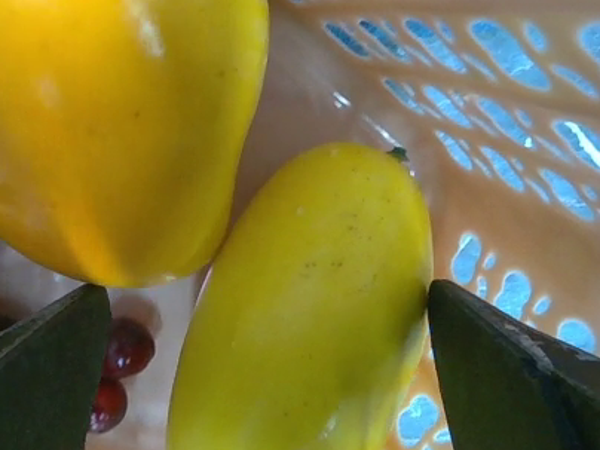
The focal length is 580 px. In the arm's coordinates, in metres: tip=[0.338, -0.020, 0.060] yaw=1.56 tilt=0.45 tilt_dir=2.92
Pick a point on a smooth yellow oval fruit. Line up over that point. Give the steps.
Smooth yellow oval fruit: at (302, 352)
Going straight down, the gripper lands at: (267, 278)
Offset right in the picture ≈ 0.005 m
Offset up in the picture ≈ -0.004 m
Picture right, in the arm's axes = (cos(yaw), sin(yaw)) = (cos(1.56), sin(1.56)) = (0.011, 1.000)
Picture up, in the arm's axes = (-sin(yaw), cos(yaw)) = (-1.000, 0.011)
Move = offset right × picture right + offset up × picture up = 0.005 × (0.011, 1.000) + (-0.004) × (-1.000, 0.011) = (0.004, 0.005) m
New position = tip + move = (0.338, -0.020) + (0.004, 0.005) = (0.342, -0.015) m
Length of the move = √(0.004² + 0.005²) = 0.006 m
Lined up already (within 0.02 m)? 0.006 < 0.02, so yes
